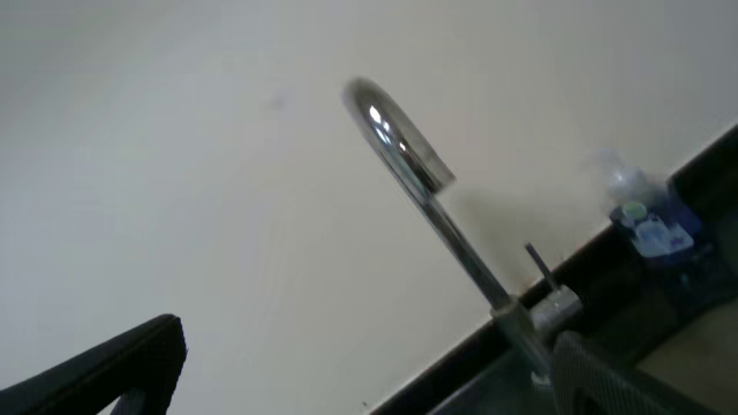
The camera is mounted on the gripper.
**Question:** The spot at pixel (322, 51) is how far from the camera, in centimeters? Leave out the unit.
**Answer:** 40

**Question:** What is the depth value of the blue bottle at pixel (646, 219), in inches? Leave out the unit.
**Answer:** 14

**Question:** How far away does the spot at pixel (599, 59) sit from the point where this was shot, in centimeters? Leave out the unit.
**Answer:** 43

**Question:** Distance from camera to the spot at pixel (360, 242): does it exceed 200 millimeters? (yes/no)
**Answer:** yes

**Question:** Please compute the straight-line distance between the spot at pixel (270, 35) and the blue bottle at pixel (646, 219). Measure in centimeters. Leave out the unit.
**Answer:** 42

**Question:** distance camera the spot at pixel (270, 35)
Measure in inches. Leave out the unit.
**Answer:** 16

